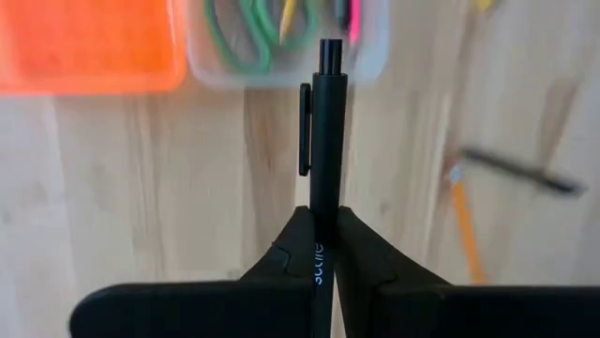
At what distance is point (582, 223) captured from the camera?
1.025 feet

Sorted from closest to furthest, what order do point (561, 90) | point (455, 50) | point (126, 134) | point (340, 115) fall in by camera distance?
point (340, 115)
point (126, 134)
point (455, 50)
point (561, 90)

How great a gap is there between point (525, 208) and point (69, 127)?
40.3 centimetres

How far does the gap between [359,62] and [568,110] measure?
0.686ft

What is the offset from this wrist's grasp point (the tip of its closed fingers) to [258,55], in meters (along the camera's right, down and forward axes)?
(-0.041, -0.101, 0.104)

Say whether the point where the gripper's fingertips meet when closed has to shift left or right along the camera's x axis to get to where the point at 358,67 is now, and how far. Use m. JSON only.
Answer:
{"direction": "right", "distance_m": 0.033}

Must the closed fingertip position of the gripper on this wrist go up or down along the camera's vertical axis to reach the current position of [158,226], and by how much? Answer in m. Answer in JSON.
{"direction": "down", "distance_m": 0.026}

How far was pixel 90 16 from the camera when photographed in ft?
0.656

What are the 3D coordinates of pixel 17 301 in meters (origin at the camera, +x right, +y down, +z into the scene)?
(-0.230, 0.105, 0.244)

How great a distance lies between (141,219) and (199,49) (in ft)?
0.459

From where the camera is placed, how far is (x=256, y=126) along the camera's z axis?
0.239m

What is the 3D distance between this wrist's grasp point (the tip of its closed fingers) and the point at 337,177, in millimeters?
22

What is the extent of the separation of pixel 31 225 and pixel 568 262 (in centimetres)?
50.5

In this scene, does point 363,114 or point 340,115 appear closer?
point 340,115

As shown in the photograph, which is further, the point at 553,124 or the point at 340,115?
the point at 553,124

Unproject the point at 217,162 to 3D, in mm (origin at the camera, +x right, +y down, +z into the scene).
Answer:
(-67, -7, 241)

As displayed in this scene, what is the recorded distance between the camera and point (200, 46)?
8.38 inches

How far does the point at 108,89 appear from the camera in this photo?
213mm

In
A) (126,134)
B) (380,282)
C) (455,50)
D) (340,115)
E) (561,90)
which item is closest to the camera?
(380,282)

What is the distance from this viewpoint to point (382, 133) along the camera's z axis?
256 mm

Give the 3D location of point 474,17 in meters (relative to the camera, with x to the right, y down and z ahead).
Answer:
(0.140, -0.125, 0.243)

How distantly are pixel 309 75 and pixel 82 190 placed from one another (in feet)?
0.637

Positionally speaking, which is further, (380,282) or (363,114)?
(363,114)

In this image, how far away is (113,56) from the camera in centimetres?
20.6

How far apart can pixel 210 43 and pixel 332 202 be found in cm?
16.9

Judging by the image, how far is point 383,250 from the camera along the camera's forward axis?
0.240ft

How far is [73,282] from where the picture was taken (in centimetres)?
24.7
